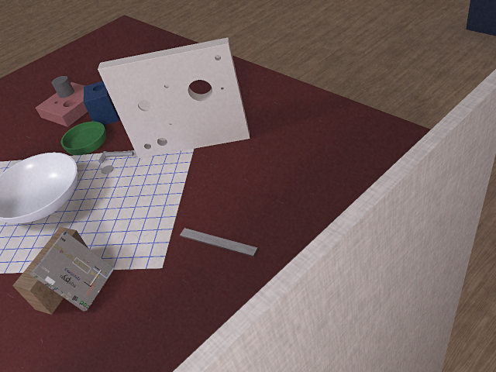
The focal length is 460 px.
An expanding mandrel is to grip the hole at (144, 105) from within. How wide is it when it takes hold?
1 in

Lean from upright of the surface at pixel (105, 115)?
0 degrees

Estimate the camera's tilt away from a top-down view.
47 degrees

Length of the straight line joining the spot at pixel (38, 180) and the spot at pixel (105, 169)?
5 in

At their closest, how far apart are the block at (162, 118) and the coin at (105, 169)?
2 in

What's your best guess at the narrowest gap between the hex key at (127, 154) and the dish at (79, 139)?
1 in

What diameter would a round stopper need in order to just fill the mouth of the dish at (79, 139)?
3 in

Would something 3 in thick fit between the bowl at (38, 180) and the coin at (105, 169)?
no

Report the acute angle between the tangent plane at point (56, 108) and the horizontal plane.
0 degrees

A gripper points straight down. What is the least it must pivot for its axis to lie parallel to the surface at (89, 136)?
90 degrees

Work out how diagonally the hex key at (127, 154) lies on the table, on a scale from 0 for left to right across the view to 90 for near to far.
9 degrees

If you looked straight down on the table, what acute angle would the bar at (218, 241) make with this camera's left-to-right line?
26 degrees

